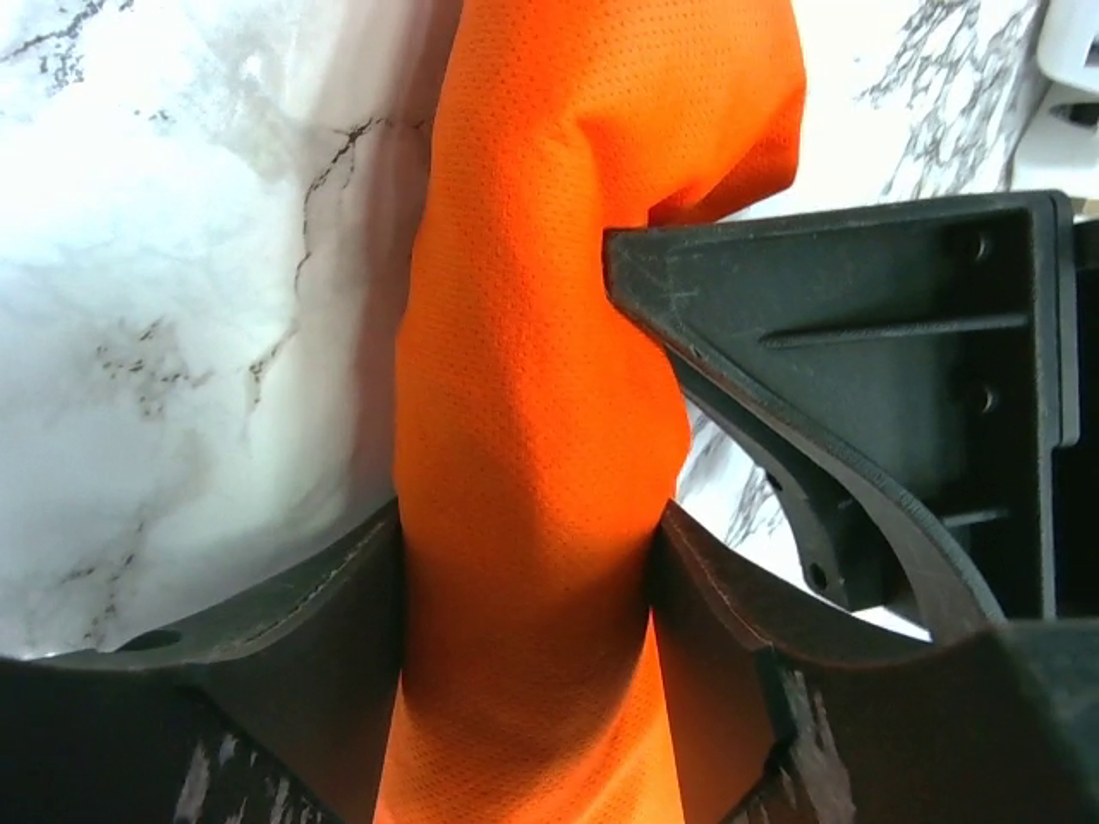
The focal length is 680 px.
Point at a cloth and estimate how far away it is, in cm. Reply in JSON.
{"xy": [593, 115], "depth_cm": 10.5}
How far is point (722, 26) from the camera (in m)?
0.110
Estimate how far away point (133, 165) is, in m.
0.095
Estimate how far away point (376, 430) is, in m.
0.141
